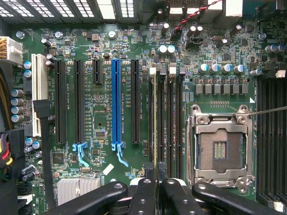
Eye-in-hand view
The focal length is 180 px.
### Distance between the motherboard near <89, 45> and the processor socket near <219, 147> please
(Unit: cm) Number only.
18.6

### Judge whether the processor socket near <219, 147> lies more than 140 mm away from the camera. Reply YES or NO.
YES.

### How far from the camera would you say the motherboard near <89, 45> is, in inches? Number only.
7.7

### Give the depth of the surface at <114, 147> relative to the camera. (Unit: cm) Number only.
18.5

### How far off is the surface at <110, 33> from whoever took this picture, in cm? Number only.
19.5

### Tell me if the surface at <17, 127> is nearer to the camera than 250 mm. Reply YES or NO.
YES.

